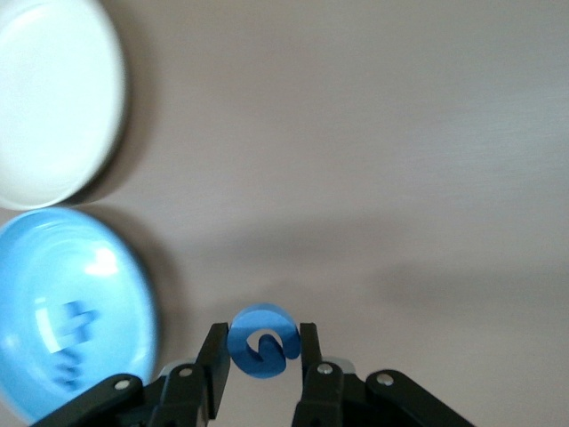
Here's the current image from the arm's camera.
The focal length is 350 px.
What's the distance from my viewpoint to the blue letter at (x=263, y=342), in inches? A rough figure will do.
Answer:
roughly 6 inches
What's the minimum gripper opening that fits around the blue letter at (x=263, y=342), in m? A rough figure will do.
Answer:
roughly 0.03 metres
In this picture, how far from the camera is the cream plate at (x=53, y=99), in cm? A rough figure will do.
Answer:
roughly 30 centimetres
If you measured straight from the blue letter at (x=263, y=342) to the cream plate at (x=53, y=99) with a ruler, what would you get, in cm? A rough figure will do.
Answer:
roughly 30 centimetres
